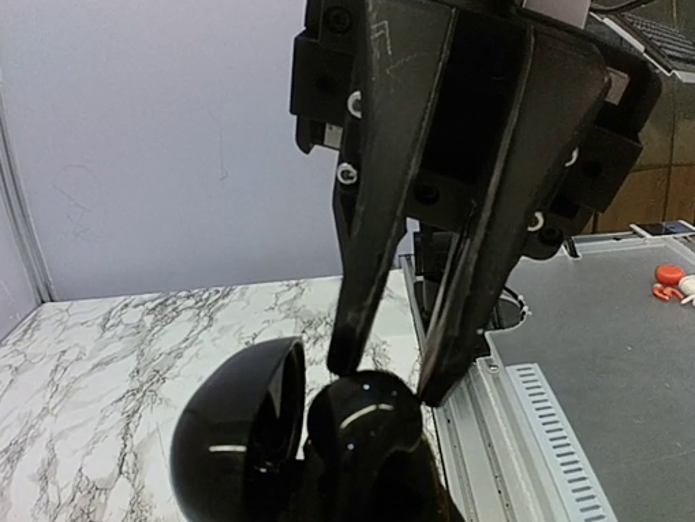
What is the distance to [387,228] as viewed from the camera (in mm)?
77

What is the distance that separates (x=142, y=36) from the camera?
2.122ft

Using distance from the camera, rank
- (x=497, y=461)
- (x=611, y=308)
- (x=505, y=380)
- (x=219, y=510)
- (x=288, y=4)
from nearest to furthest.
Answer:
(x=219, y=510) < (x=497, y=461) < (x=505, y=380) < (x=611, y=308) < (x=288, y=4)

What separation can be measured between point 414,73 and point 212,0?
69.6 centimetres

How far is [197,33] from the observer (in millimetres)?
647

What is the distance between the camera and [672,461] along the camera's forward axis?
31.3 centimetres

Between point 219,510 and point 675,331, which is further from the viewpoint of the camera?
point 675,331

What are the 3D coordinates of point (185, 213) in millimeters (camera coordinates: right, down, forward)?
(-283, -82, 768)

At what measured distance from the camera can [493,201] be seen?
0.247 feet

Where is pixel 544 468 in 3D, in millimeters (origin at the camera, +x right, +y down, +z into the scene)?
(168, 179, 345)

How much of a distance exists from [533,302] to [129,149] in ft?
2.27

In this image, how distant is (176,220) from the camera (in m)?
0.77

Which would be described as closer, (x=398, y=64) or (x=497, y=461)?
(x=398, y=64)

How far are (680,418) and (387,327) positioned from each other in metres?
0.37

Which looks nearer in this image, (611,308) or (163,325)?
(611,308)

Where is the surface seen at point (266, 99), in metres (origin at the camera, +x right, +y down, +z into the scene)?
(-0.128, -0.254, 0.690)

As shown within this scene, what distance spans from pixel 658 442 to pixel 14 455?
67.6cm

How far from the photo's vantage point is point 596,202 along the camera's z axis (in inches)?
4.77

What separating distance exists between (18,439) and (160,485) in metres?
0.23

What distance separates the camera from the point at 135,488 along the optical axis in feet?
1.21

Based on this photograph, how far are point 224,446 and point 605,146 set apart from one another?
0.12 metres

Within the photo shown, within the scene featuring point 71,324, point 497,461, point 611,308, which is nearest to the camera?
point 497,461

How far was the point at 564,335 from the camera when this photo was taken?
1.697 ft
